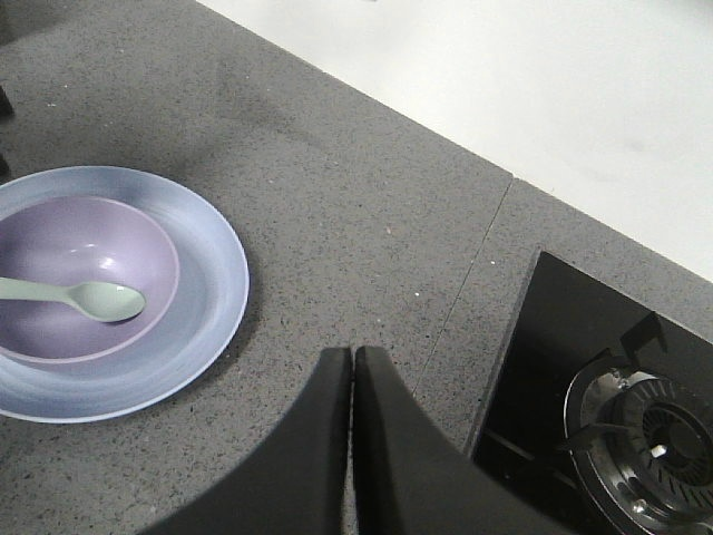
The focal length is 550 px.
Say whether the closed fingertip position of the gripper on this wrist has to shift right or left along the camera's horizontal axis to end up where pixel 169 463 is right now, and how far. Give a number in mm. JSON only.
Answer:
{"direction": "left", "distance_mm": 122}

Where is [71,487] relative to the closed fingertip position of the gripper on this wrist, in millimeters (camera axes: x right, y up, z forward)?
(-173, -116, 215)

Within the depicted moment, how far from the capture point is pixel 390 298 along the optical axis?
0.491 m

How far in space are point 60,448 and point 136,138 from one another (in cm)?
29.4

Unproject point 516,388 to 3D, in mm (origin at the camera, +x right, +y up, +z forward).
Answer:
(132, -118, 461)

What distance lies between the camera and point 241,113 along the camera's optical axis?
23.37 inches

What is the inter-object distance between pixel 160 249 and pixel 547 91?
417mm

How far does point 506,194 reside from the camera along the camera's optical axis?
63.0 centimetres

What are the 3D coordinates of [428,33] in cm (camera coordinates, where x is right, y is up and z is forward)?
(7.6, 23.1, 59.9)

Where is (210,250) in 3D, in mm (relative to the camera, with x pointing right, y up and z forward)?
(-121, -2, 452)

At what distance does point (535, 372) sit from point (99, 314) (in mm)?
350

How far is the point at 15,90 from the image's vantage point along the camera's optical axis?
52.4 centimetres

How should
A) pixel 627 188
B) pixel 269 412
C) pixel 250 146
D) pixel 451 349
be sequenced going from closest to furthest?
pixel 269 412 < pixel 451 349 < pixel 250 146 < pixel 627 188

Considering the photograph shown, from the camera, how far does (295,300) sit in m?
0.463

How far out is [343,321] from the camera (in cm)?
46.2

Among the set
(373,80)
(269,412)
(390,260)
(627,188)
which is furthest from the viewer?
(373,80)

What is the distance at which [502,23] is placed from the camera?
0.557 m

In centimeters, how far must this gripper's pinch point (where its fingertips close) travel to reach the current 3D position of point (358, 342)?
33.6

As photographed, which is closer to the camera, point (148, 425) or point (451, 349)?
point (148, 425)

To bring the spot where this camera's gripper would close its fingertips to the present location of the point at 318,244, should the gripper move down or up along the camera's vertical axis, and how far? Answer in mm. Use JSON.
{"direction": "up", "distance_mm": 33}

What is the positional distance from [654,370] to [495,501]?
1.678 feet

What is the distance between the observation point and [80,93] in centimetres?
54.6

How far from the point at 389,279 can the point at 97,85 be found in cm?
35.4

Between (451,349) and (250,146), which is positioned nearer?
(451,349)

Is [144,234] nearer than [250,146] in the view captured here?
Yes

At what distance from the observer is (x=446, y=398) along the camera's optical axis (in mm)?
443

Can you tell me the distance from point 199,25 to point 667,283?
618 millimetres
